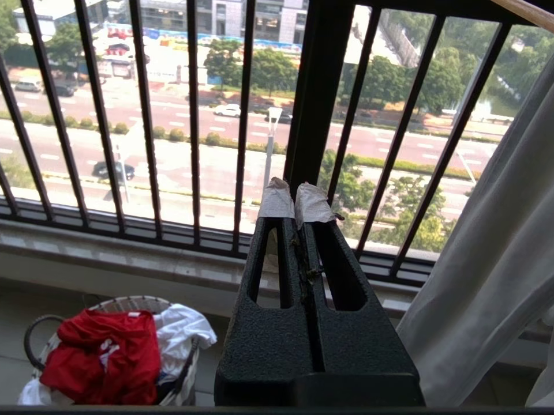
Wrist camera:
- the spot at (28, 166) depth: 110.5 cm
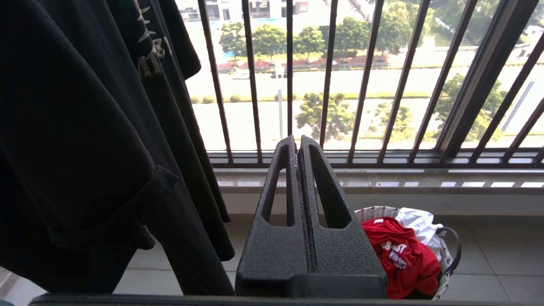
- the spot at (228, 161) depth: 120.0 cm
